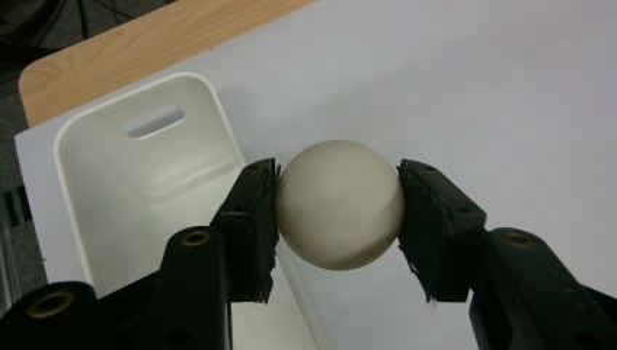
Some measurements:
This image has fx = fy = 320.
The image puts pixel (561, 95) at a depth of 0.28 meters.
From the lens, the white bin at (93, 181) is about 0.20 meters away.
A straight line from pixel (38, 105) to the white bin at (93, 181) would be 0.21 meters long.
